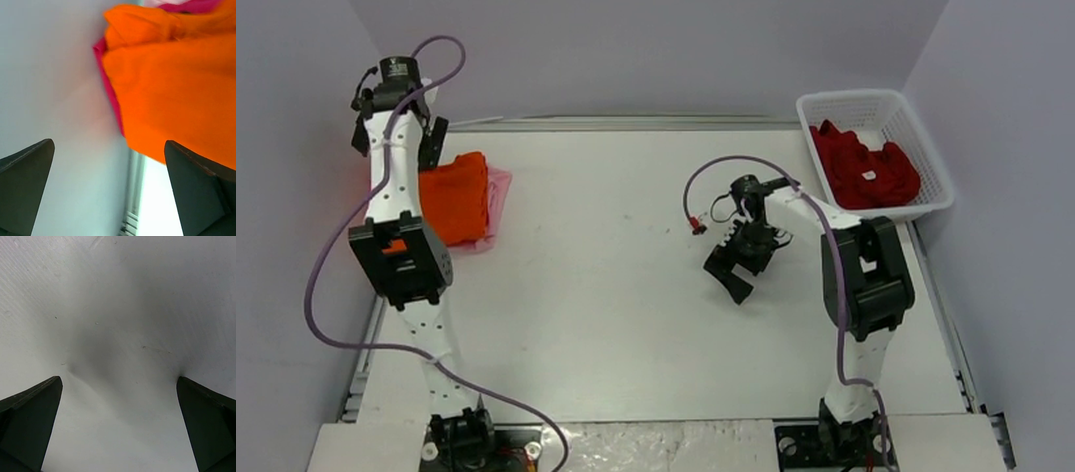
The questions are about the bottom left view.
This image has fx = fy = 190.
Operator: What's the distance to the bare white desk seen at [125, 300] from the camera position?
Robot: Around 114 millimeters
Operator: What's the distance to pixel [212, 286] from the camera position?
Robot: Around 102 millimeters
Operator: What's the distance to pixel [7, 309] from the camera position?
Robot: Around 132 millimeters
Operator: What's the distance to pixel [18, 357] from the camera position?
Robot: Around 160 millimeters
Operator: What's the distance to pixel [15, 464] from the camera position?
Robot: Around 85 millimeters
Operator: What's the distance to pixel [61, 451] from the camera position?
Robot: Around 268 millimeters
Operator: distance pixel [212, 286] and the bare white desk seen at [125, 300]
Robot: Around 48 millimeters
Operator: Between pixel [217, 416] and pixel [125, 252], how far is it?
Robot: Around 90 millimeters
